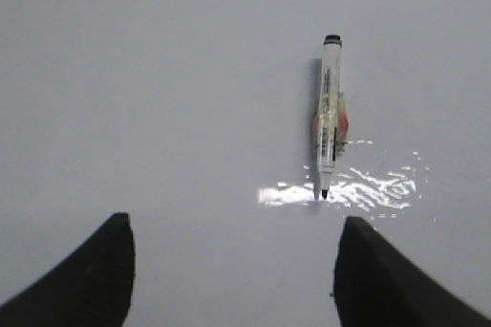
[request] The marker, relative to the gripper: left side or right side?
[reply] Right.
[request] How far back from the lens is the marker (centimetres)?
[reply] 37.9 cm.
